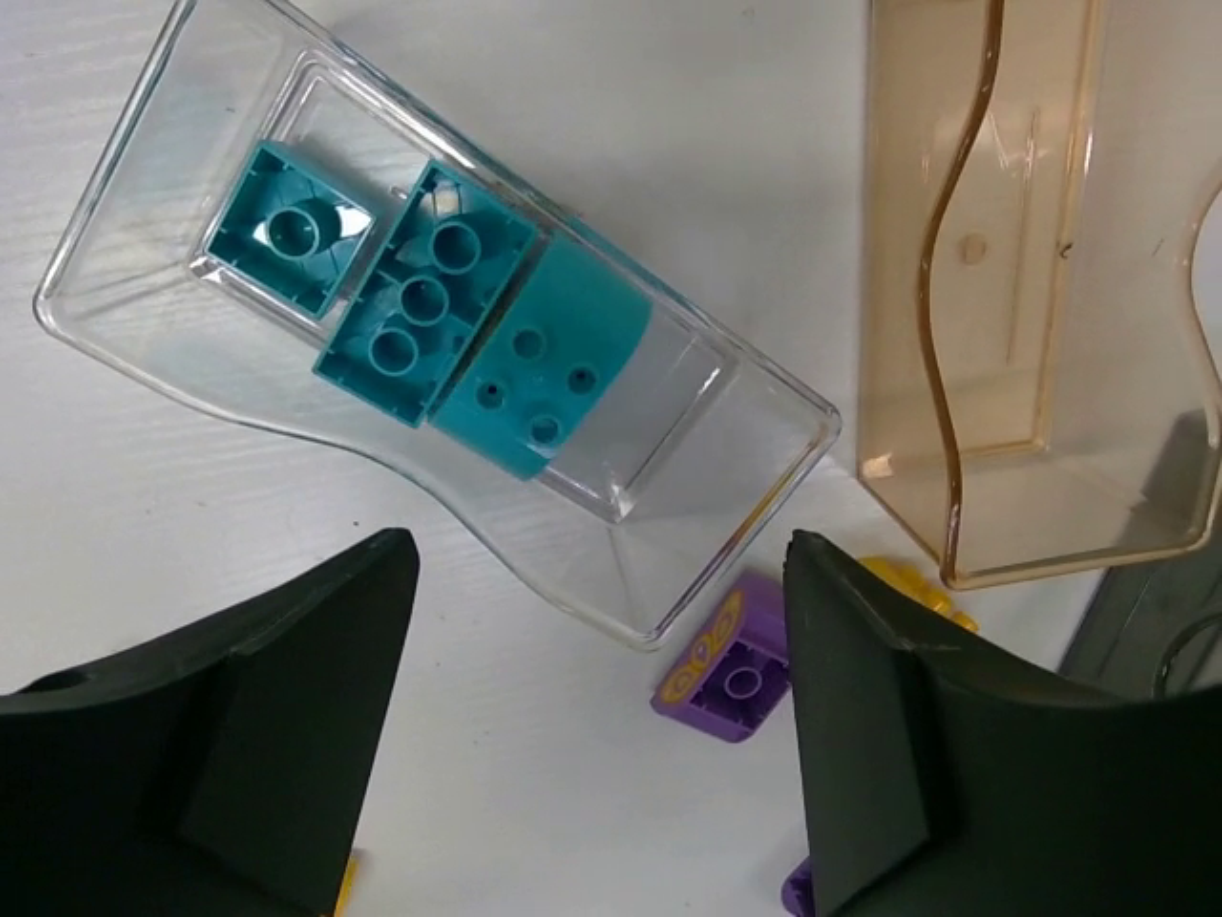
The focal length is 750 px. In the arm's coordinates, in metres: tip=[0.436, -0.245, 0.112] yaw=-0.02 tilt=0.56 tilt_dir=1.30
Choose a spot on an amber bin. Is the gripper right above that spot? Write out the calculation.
Amber bin: pixel (1041, 396)
Where the gripper would land: (558, 462)
Gap right in the image ≈ 0.170 m
Gap up in the image ≈ 0.004 m
Image right, in the arm's axes = (cos(yaw), sin(yaw)) = (cos(-0.02), sin(-0.02)) = (1.000, -0.020)
Image up, in the arm's axes = (-sin(yaw), cos(yaw)) = (0.020, 1.000)
Move = gap right × image right + gap up × image up = 0.170 × (1.000, -0.020) + 0.004 × (0.020, 1.000) = (0.170, 0.001) m
Target = tip + move = (0.436, -0.245) + (0.170, 0.001) = (0.606, -0.244) m
Length of the move = √(0.170² + 0.001²) = 0.170 m
Lined up (within 0.02 m)? 0.170 ≥ 0.02, so no
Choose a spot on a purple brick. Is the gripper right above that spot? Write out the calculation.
Purple brick: pixel (728, 679)
Where the gripper would land: (558, 462)
Gap right in the image ≈ 0.059 m
Gap up in the image ≈ -0.090 m
Image right, in the arm's axes = (cos(yaw), sin(yaw)) = (cos(-0.02), sin(-0.02)) = (1.000, -0.020)
Image up, in the arm's axes = (-sin(yaw), cos(yaw)) = (0.020, 1.000)
Move = gap right × image right + gap up × image up = 0.059 × (1.000, -0.020) + (-0.090) × (0.020, 1.000) = (0.057, -0.091) m
Target = tip + move = (0.436, -0.245) + (0.057, -0.091) = (0.493, -0.336) m
Length of the move = √(0.057² + (-0.091)²) = 0.107 m
Lined up (within 0.02 m)? 0.107 ≥ 0.02, so no
